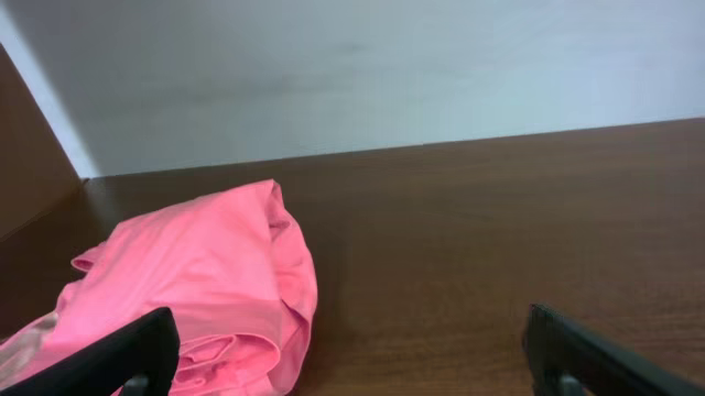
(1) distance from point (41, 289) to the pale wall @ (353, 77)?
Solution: 18.9 in
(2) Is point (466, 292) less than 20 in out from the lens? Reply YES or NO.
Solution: YES
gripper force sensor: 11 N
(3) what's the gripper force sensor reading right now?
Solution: the gripper force sensor reads 11 N.
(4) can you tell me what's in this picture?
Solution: a crumpled piece of pink fabric sits on a dark brown wooden surface in front of a pale wall, with two black gripper fingers at the bottom edges.
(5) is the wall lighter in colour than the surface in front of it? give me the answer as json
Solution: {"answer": "yes"}
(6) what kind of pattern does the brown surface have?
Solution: faint wood grain
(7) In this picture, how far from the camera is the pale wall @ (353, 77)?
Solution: 21.8 in
